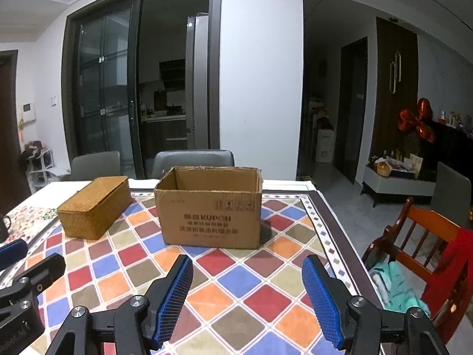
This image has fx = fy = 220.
the woven wicker basket range from camera: 19.0 inches.
3D dist the woven wicker basket seen at (94, 207) to the open brown cardboard box seen at (211, 209): 13.3 inches.
the wooden chair depth value: 20.2 inches.
the open brown cardboard box breadth: 9.0 inches.
